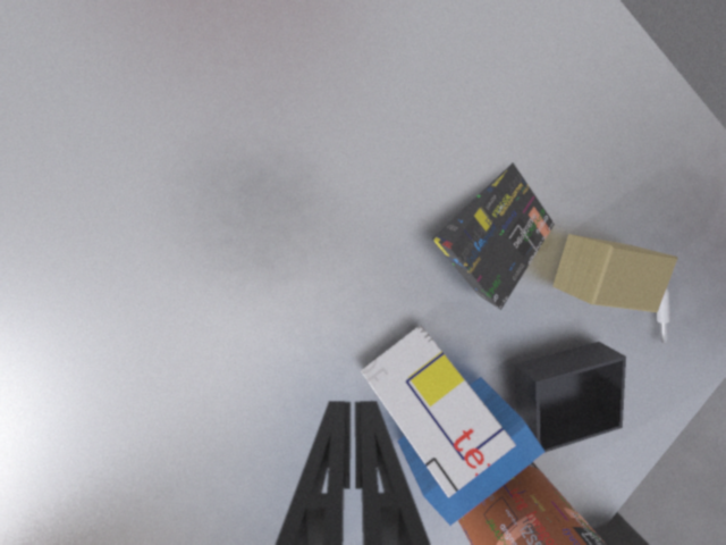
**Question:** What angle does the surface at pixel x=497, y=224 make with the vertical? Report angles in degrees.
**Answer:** 68

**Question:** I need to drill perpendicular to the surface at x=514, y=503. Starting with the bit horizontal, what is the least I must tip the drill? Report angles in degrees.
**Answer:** 0

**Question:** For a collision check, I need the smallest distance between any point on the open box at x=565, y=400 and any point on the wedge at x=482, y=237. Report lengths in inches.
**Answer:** 2

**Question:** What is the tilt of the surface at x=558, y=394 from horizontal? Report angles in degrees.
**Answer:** 0

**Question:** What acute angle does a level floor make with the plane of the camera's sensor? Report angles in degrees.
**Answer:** 21

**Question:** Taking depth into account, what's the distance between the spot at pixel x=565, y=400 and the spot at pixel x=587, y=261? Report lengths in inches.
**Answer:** 4

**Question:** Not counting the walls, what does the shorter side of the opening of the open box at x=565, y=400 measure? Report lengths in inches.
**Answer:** 2

